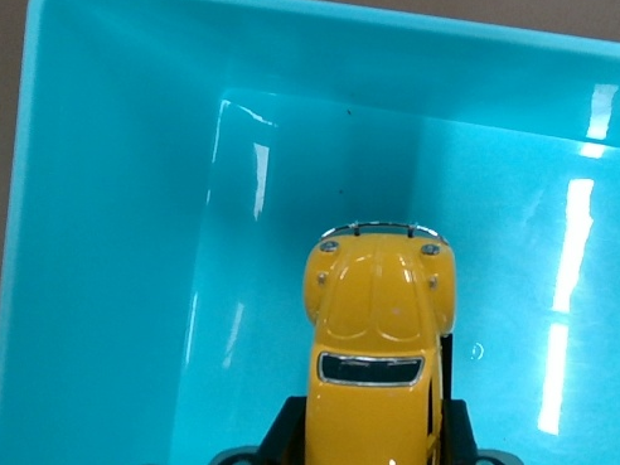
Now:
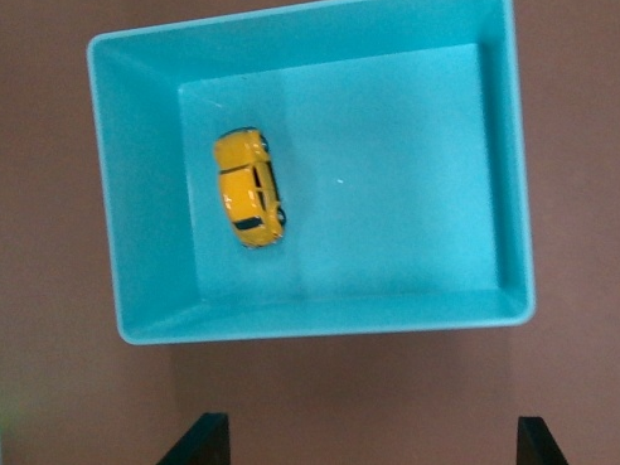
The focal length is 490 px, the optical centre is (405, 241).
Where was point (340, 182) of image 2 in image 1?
[480, 356]
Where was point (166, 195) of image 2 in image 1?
[147, 306]
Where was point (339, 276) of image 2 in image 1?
out of view
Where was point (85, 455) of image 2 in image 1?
out of view
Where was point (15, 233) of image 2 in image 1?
out of view
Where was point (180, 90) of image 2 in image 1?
[223, 98]
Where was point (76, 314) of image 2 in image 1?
out of view
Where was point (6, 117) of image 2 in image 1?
out of view
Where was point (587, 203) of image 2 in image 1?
out of view
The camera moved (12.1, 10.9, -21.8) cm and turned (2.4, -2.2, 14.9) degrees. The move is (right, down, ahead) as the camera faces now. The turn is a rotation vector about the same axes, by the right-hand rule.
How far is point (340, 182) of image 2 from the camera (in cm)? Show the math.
Same point in image 1: (480, 356)
Lens distortion: small
With the camera's turn undone = (480, 356) rotated by (-2.4, 2.2, -14.9) degrees = (530, 352)
Shift in x = 530 - 340 = 190 px
Pixels from centre = 530 - 405 = 125 px
Depth = (focal length * move right - pixels from centre * move ahead) / shift = (490 * 12.1 - 125 * (-21.8)) / 190 = (5929 - (-2725)) / 190 = 8654 / 190 = 45.5 cm
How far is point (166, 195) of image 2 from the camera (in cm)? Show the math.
Same point in image 1: (147, 306)
Lens distortion: small
With the camera's turn undone = (147, 306) rotated by (-2.4, 2.2, -14.9) degrees = (196, 387)
Shift in y = 387 - 195 = 192 px
Pixels from centre = 387 - 241 = 146 px
Depth = (focal length * move down - pixels from centre * move ahead) / shift = (490 * 10.9 - 146 * (-21.8)) / 192 = (5341 - (-3182.8)) / 192 = 8523.8 / 192 = 44.4 cm
